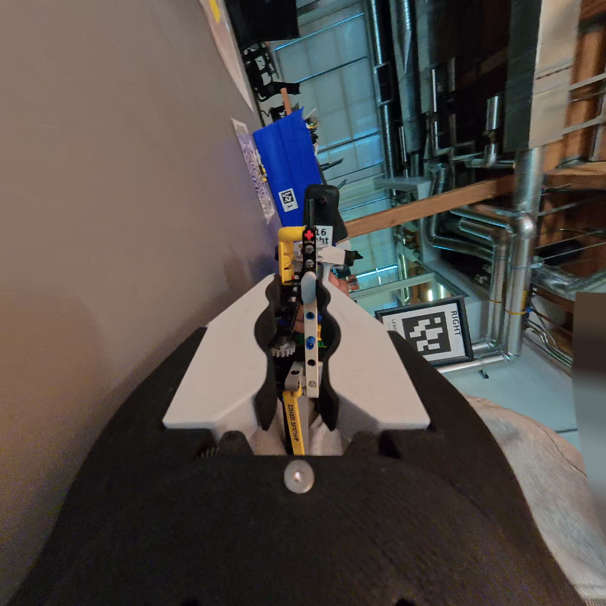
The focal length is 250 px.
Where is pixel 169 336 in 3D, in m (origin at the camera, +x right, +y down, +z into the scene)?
(-0.062, 0.016, 0.118)

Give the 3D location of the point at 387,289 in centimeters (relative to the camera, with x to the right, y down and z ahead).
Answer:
(142.8, -23.1, 428.3)

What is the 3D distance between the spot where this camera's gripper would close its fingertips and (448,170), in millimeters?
4647

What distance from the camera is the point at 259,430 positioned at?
189 millimetres

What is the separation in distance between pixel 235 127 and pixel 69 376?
0.384 m

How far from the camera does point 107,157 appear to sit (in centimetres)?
10.9

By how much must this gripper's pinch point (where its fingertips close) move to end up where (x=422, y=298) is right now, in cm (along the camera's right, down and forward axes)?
(228.2, -7.3, 470.4)

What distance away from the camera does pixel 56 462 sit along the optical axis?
0.065 m

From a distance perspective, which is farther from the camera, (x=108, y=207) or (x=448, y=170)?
(x=448, y=170)

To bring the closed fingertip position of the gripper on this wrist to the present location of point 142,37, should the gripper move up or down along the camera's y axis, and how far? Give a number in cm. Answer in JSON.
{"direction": "up", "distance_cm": 15.7}

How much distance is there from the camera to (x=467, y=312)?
3.230 meters

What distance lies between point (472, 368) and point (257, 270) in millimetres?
3480

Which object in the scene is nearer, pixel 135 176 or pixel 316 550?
pixel 316 550

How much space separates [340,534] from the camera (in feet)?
0.141

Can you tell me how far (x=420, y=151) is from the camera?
4.815 metres

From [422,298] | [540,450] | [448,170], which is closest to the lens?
[540,450]

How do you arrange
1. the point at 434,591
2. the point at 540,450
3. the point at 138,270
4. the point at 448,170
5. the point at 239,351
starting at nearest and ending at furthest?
the point at 434,591, the point at 239,351, the point at 138,270, the point at 540,450, the point at 448,170

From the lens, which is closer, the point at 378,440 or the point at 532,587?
the point at 532,587

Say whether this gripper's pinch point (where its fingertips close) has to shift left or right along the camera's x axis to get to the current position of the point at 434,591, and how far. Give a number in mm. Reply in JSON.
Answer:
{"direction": "right", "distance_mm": 19}

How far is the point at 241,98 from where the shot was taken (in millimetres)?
452

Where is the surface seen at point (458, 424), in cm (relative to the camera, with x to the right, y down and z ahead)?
(3.9, 3.0, 6.4)

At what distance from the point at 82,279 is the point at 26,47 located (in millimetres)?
81

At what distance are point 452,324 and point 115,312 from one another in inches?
40.57

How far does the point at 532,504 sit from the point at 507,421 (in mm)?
93

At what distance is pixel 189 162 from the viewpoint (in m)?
0.187

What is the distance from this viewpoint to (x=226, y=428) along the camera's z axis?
6.4 centimetres

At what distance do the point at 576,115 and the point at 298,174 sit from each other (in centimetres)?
360.6
